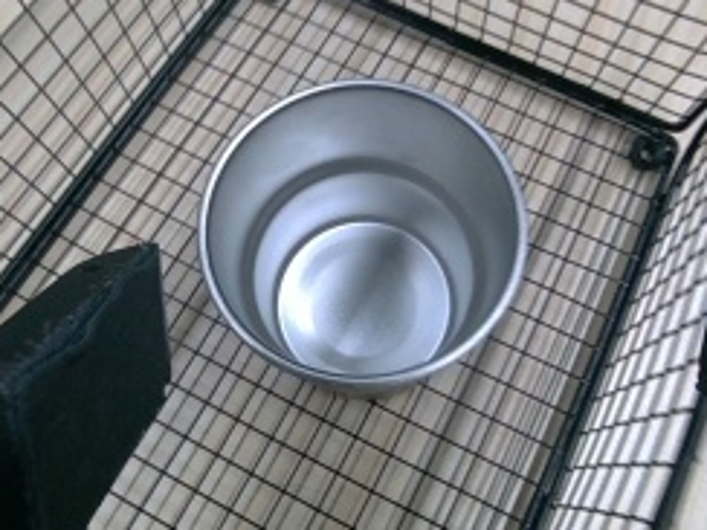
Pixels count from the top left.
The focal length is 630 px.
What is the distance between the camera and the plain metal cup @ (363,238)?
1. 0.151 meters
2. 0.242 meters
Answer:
2
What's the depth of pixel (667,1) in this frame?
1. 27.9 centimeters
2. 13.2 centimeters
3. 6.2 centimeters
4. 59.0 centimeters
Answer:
1
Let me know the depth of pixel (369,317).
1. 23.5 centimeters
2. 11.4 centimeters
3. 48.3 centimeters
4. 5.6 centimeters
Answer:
1
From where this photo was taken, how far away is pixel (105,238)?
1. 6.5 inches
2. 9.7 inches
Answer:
2
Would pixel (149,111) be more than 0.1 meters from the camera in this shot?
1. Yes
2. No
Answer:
1
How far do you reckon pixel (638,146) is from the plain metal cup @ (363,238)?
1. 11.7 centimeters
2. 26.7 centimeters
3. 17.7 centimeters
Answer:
1
